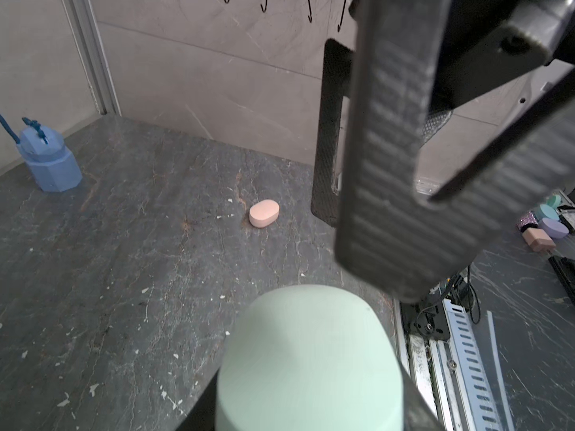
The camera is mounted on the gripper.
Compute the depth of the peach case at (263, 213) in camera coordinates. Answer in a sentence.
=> The distance between the lens and the peach case at (263, 213) is 19.4 inches.
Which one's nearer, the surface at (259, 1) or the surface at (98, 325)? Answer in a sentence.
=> In the comparison between the surface at (259, 1) and the surface at (98, 325), the closer to the camera is the surface at (98, 325).
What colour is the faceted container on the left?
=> Blue
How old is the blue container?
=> I can't tell its age from the photo.
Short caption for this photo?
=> Robot gripper over a dark, marbled tabletop
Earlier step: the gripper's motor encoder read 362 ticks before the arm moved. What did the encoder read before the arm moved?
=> 362 ticks
